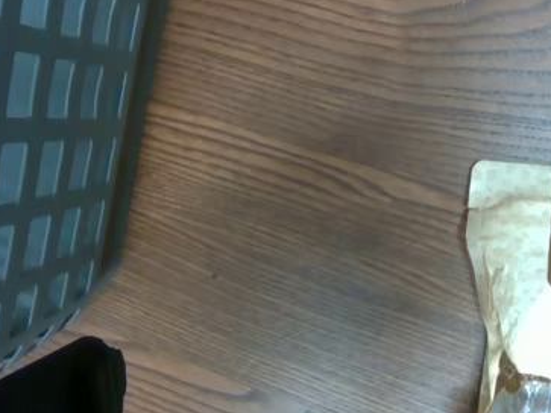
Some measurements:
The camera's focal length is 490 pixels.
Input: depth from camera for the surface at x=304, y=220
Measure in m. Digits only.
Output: 0.31
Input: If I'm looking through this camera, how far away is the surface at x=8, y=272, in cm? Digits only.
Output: 23
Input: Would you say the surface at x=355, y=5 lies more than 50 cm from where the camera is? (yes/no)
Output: No.
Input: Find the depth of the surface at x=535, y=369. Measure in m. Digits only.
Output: 0.23
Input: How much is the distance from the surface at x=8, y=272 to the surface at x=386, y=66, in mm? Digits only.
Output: 214
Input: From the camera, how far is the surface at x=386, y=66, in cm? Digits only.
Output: 28
